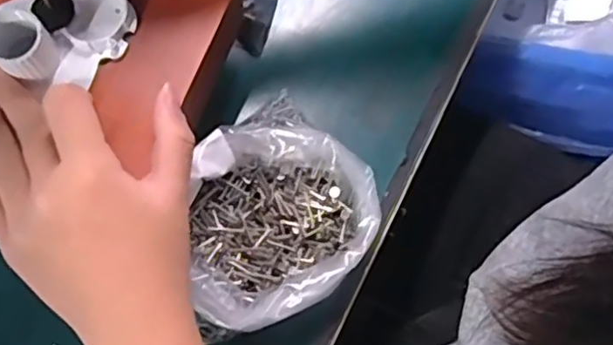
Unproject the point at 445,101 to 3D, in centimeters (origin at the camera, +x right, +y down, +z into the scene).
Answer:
(8.2, -4.2, 38.7)

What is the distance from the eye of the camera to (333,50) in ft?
1.345

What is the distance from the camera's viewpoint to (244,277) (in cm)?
32.5

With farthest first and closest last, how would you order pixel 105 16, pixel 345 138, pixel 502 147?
pixel 502 147 → pixel 345 138 → pixel 105 16

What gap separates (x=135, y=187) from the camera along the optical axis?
0.266 metres

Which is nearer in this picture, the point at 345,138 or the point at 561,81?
the point at 345,138

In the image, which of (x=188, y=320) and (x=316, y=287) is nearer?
(x=188, y=320)

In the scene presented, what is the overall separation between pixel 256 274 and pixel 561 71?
15.65 inches

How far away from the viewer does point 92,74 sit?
11.97 inches

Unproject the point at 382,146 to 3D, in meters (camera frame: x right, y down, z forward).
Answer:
(0.045, -0.015, 0.382)

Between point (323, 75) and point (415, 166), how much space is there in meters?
0.084

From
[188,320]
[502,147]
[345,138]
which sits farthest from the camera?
[502,147]

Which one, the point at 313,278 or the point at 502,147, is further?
the point at 502,147

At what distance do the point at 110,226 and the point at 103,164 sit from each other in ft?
0.086

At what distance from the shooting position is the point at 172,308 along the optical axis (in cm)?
27.0

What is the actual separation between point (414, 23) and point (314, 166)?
5.24 inches

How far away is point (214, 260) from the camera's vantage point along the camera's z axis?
1.068ft

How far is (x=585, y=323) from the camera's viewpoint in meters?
0.266

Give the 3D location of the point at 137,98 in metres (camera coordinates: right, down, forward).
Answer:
(-0.083, -0.036, 0.308)

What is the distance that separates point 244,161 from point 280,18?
11.2cm

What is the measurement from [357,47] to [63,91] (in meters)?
0.204

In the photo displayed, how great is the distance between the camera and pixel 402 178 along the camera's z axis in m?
0.374

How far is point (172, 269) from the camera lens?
27.2cm
